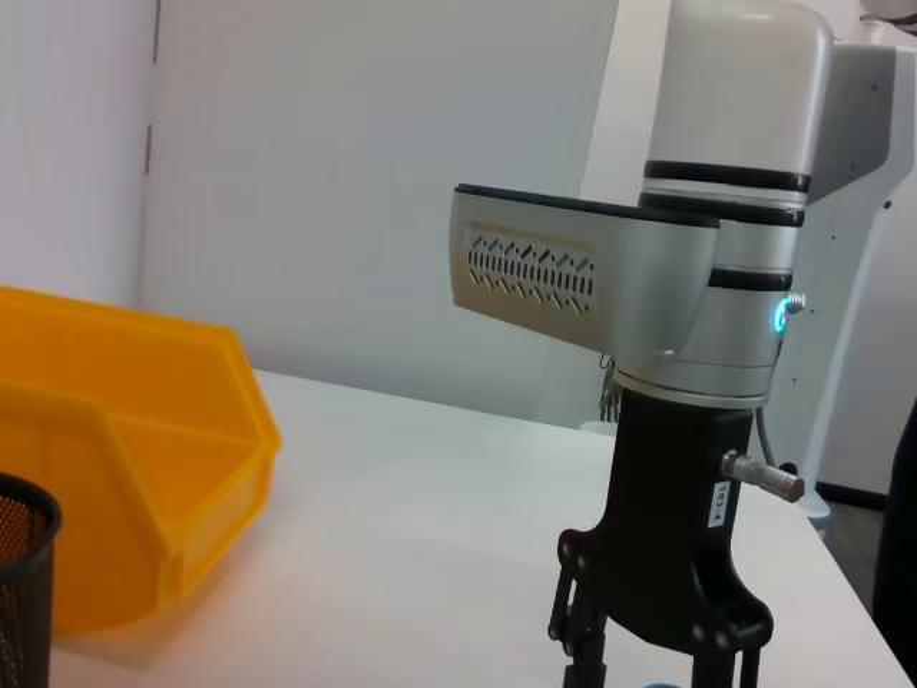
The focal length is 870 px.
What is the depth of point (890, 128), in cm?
184.1
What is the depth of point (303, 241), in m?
0.814
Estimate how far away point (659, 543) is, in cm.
29.2
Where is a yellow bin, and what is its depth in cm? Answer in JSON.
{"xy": [129, 472], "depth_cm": 35.8}
